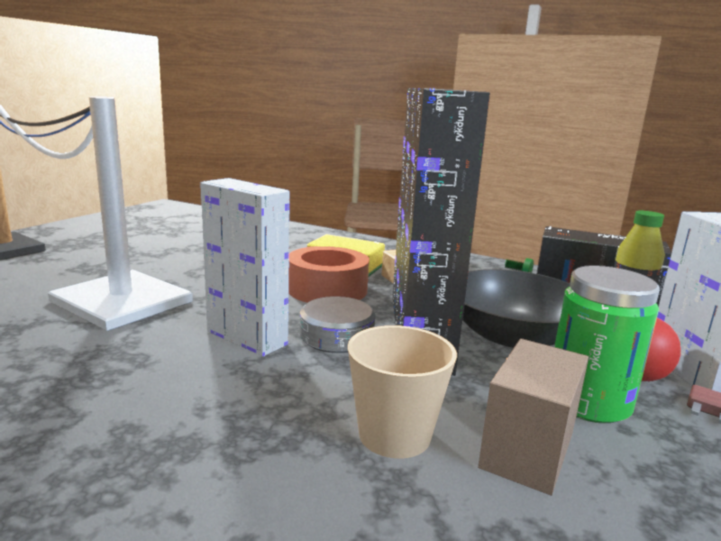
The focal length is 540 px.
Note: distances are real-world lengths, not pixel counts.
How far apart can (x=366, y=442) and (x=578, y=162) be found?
2160mm

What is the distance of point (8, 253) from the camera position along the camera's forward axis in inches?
32.13

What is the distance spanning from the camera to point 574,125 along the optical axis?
2.262m

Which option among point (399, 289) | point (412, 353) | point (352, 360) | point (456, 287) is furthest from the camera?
point (399, 289)

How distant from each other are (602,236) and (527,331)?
255 millimetres

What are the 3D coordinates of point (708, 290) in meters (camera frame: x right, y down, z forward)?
(0.344, 0.020, 0.534)

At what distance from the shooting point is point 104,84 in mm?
1075

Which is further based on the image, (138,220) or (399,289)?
(138,220)

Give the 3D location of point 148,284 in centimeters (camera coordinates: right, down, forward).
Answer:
(-27.8, 1.8, 70.7)

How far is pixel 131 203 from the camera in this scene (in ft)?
3.895

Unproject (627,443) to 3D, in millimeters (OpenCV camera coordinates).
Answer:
(227, 146, 458)

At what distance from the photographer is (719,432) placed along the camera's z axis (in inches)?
18.91

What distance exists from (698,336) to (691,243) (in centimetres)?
9.5

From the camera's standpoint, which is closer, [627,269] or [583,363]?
[583,363]

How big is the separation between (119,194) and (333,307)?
11.21 inches

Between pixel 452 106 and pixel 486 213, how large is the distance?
83.66 inches

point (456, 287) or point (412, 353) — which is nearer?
point (412, 353)

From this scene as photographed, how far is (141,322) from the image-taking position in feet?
2.077

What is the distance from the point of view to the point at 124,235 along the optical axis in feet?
2.141

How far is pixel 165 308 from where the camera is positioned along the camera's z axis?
663mm

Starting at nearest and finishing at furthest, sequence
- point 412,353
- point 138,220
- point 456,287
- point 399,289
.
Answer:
point 412,353 < point 456,287 < point 399,289 < point 138,220

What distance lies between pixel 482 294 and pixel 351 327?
0.707ft

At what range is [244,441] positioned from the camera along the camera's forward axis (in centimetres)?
43.4
